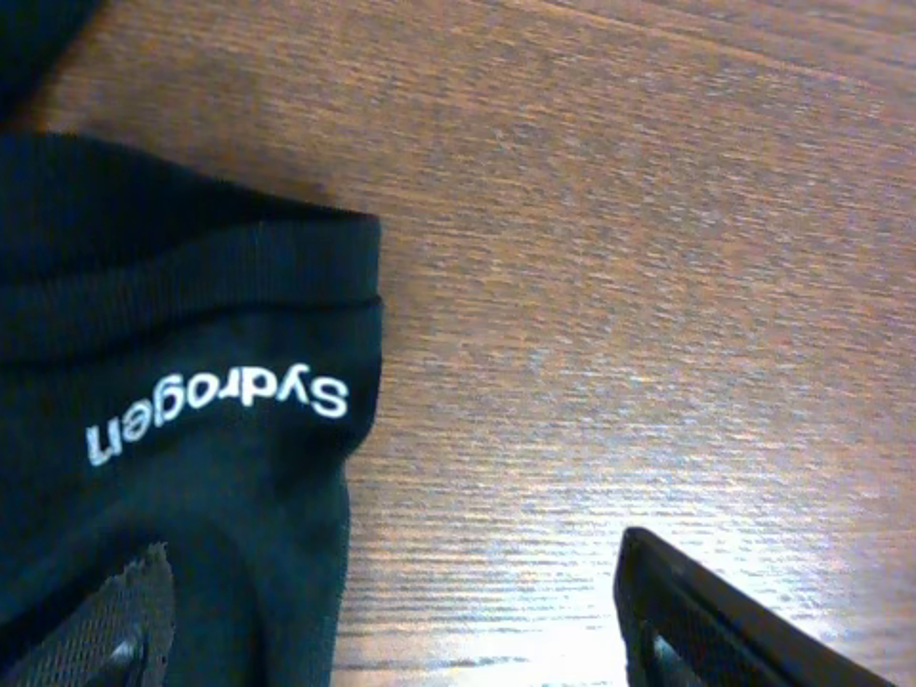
gripper centering move for the black garment seen at 42,285 (m) ... left 0.057 and up 0.037
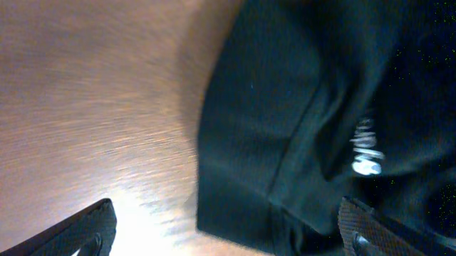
gripper centering move for the black garment seen at 326,102 (m) ... right 0.070 and up 0.017
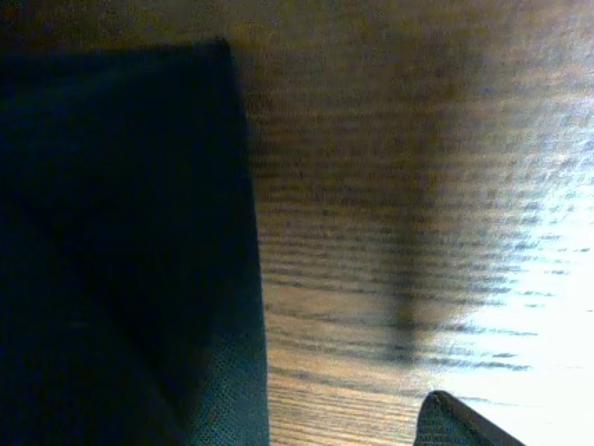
gripper centering move for the black fabric seen at 60,234 (m) ... left 0.055 and up 0.027
